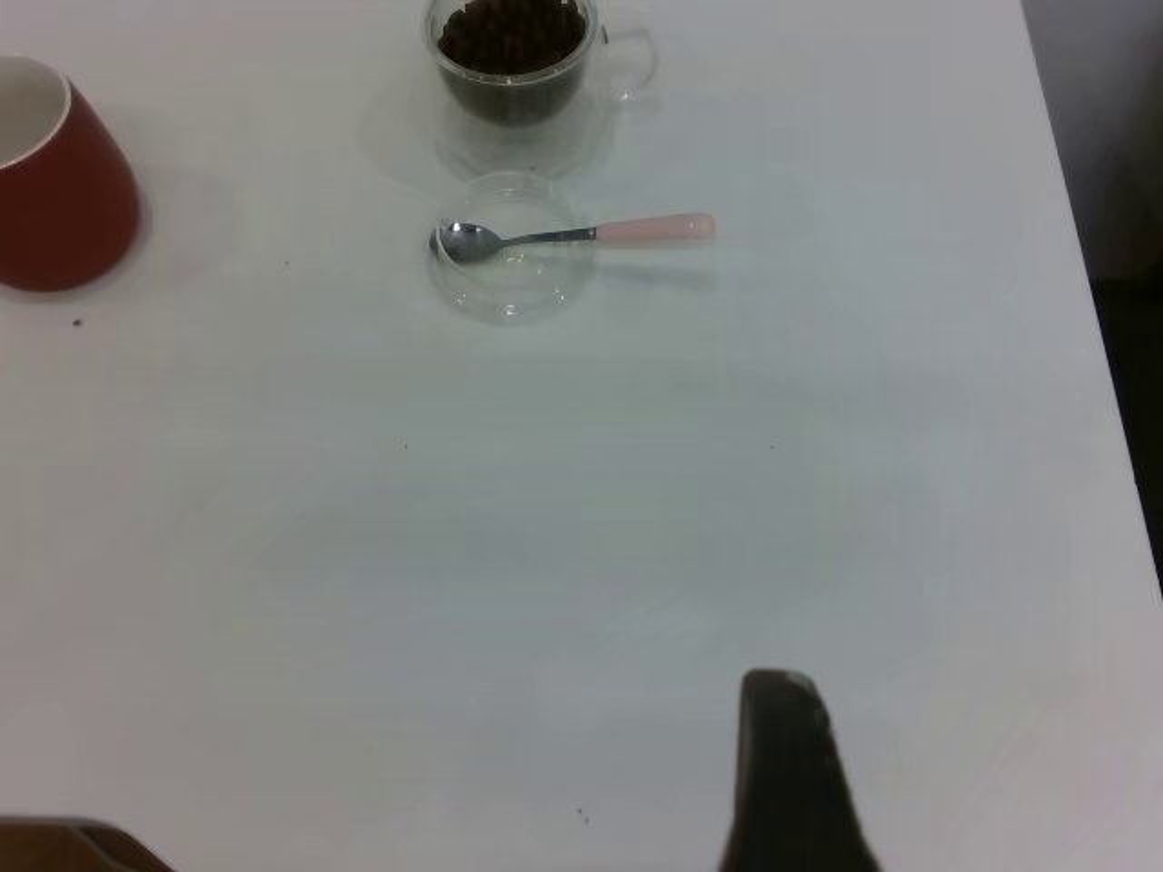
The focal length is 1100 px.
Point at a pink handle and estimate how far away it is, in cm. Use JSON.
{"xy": [673, 227], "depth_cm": 59.6}
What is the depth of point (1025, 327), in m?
0.56
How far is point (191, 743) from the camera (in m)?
0.47
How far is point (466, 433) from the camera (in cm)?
54.0
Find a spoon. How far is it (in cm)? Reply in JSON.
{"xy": [469, 244], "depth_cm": 59.2}
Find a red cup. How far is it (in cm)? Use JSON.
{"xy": [69, 209], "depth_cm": 52.3}
